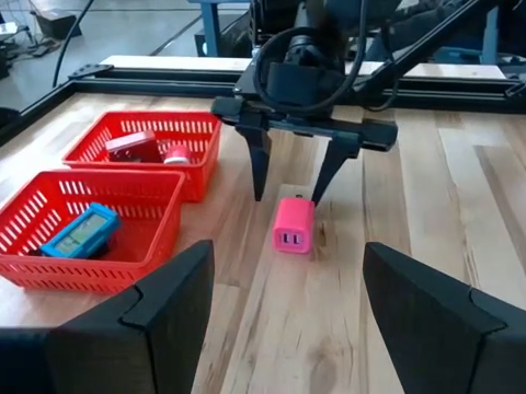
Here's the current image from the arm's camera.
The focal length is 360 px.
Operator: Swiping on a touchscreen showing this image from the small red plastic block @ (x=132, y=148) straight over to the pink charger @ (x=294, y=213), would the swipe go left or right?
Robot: right
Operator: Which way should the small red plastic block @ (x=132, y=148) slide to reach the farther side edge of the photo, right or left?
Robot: right
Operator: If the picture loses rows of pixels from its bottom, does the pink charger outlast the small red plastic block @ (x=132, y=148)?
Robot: no
